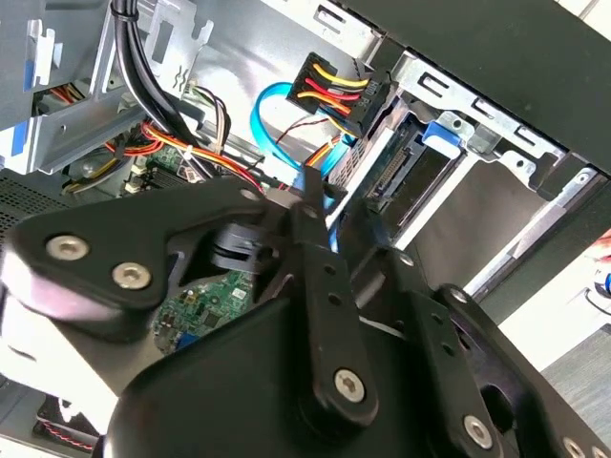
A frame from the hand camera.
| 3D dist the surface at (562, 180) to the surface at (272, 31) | 9.1 inches |
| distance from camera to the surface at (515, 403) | 3.6 inches |
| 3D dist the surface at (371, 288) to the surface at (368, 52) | 3.5 inches |
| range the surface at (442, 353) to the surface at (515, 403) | 1.1 inches |
